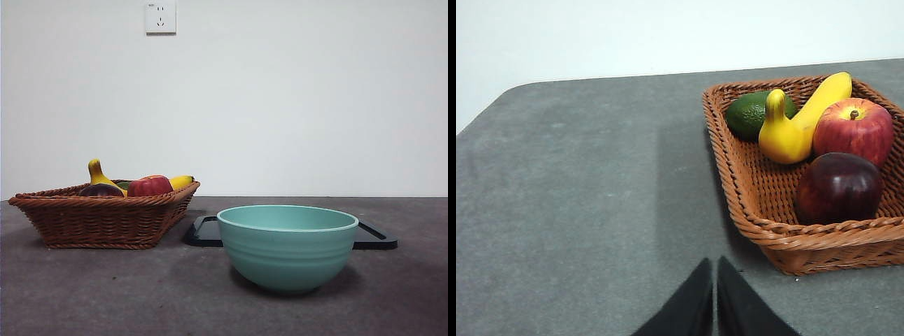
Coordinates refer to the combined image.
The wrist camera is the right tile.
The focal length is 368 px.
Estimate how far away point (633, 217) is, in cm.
34.0
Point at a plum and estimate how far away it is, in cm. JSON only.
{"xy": [840, 187], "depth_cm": 26.5}
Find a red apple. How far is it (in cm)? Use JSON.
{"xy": [854, 129], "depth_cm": 32.0}
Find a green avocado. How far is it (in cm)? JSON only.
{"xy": [751, 113], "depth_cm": 41.3}
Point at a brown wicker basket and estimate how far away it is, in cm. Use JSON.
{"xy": [746, 197], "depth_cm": 25.2}
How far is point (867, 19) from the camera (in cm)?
69.9
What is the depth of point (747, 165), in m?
0.393
